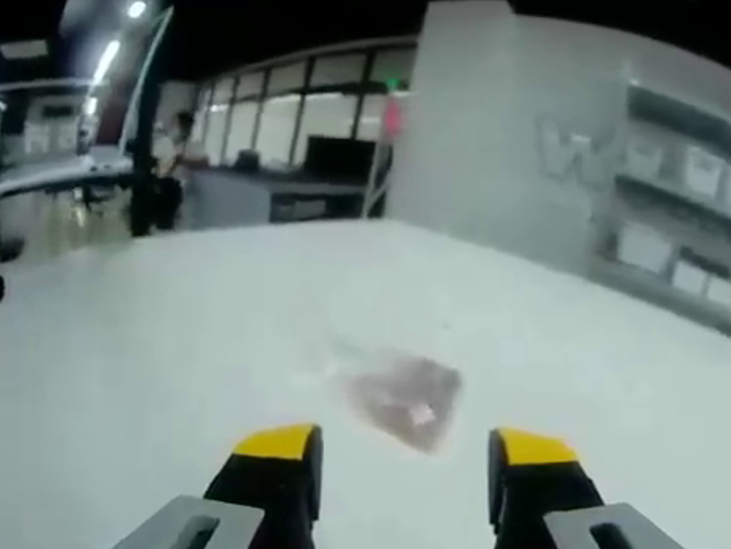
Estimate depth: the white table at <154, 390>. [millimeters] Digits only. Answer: 195
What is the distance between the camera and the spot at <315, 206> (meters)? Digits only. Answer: 2.332
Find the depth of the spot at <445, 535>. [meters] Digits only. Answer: 0.130
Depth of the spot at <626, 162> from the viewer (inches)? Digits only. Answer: 59.5
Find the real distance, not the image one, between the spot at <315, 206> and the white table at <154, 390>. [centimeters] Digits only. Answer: 222.0
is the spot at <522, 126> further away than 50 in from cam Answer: Yes.
